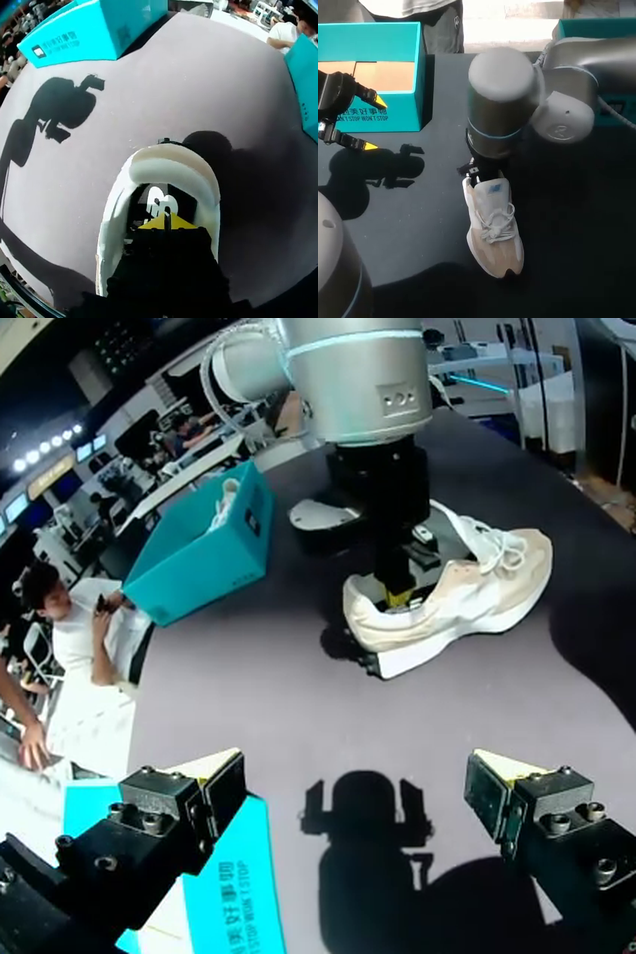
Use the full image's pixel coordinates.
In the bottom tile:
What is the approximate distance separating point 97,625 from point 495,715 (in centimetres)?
137.8

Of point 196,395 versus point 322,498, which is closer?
point 322,498

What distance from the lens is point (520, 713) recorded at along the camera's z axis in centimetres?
27.2

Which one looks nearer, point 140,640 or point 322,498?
point 322,498

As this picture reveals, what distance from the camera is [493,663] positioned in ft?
1.038

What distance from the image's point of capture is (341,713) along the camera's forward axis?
0.370 m

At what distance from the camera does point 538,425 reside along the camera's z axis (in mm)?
1309

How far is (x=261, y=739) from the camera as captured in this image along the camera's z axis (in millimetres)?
398

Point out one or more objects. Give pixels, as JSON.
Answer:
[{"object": "open-topped teal cardboard shoebox", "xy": [235, 912]}]

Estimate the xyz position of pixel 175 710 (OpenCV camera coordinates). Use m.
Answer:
(-0.253, 0.130, 0.504)

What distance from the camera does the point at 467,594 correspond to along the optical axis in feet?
0.960

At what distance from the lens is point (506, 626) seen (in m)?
0.322

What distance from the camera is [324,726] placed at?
37.0cm

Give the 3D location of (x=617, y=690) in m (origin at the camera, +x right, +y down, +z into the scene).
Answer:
(0.323, 0.061, 0.222)

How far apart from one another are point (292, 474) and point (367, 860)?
98.2 cm

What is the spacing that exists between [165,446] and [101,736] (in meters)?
5.384

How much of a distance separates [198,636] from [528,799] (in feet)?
2.008

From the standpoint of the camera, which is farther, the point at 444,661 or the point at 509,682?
the point at 444,661
